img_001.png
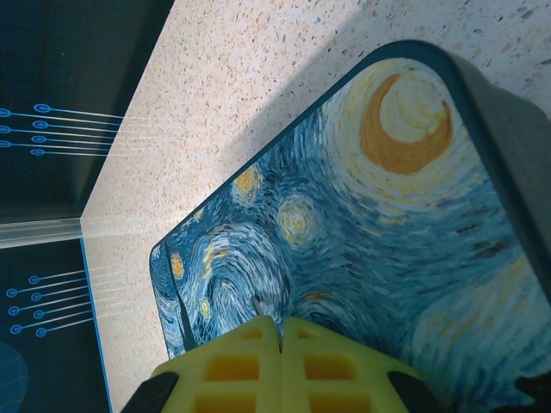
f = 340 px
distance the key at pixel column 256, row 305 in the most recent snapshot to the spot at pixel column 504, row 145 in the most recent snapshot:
8.0 centimetres.
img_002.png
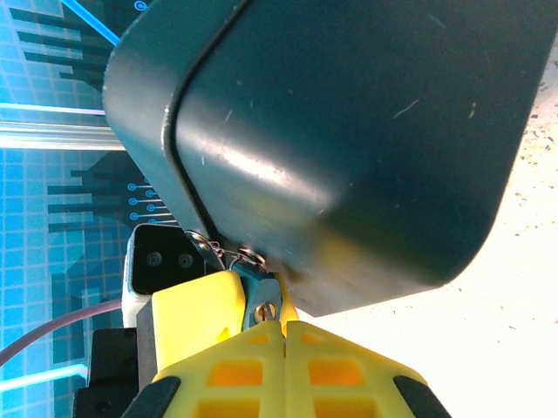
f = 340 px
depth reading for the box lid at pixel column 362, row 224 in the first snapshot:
7.6 centimetres.
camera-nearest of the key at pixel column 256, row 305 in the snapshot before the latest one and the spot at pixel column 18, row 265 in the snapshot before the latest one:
The key at pixel column 256, row 305 in the snapshot before the latest one.
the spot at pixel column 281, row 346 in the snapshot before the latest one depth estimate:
7.4 centimetres.
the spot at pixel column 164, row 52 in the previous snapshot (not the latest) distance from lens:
32.7 centimetres.
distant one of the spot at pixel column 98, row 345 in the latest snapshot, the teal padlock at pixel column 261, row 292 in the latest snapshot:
The spot at pixel column 98, row 345 in the latest snapshot.
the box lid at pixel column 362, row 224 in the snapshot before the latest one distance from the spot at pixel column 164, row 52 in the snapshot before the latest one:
32.3 centimetres.
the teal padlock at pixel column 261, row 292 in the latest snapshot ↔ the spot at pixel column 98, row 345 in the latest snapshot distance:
9.3 centimetres.
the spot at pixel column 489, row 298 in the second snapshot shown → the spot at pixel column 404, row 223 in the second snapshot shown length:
15.6 centimetres.
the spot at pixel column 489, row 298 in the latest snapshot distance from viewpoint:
18.4 centimetres.
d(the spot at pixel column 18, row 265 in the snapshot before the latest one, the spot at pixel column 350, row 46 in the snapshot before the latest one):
81.8 centimetres.
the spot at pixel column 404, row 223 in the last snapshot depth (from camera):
6.4 centimetres.
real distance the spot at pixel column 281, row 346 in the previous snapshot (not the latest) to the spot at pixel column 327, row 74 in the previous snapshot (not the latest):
14.5 centimetres.
